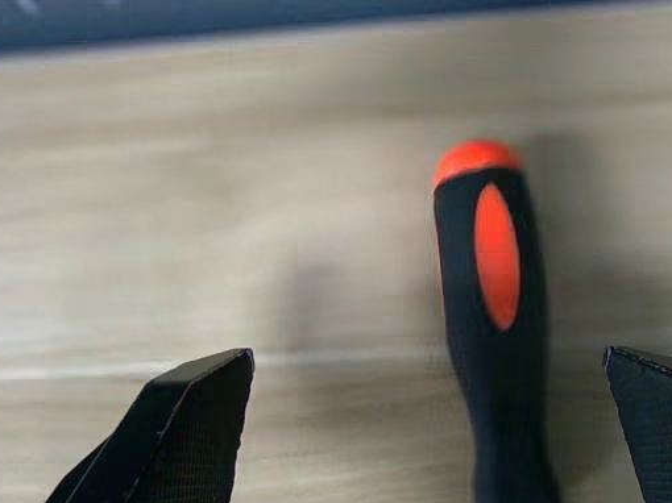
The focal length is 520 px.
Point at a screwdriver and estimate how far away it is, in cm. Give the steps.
Location: (494, 328)
Edges: (462, 389), (545, 381)
Apparent span = sqrt((545 - 462)**2 + (389 - 381)**2) = 83 px
Actual span ~ 2.0 cm
Distance = focal length * actual span / apparent span = 520 * 2.0 / 83 = 12.5 cm
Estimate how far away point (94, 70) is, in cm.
17.2
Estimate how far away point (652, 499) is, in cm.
8.7
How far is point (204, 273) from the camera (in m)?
0.146
